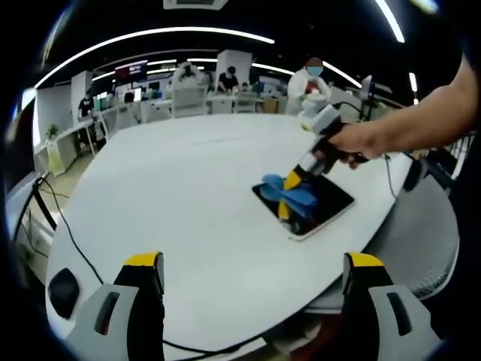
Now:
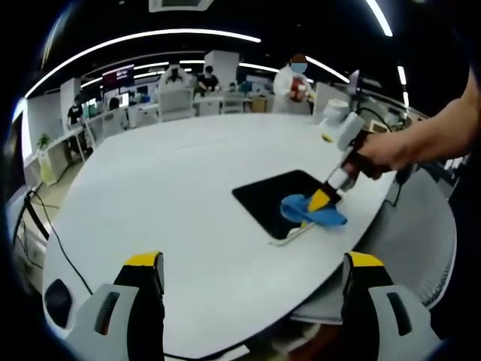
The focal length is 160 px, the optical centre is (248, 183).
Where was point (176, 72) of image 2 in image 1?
[189, 70]
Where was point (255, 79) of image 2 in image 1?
[268, 80]
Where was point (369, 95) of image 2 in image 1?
[380, 101]
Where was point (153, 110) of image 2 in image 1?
[166, 106]
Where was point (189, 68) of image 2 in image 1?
[202, 66]
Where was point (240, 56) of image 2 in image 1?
[253, 57]
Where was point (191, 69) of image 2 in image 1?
[203, 67]
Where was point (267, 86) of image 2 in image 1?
[279, 88]
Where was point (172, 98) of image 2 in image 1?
[185, 95]
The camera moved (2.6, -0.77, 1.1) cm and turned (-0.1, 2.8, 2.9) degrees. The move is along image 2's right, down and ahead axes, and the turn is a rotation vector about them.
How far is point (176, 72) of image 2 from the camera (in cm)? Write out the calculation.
Same point in image 1: (189, 70)
Lens distortion: too large to triangulate
Estimated depth: about 179.2 cm
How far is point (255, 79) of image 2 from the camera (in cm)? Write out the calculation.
Same point in image 1: (268, 80)
Lens distortion: too large to triangulate
Estimated depth: about 503.3 cm
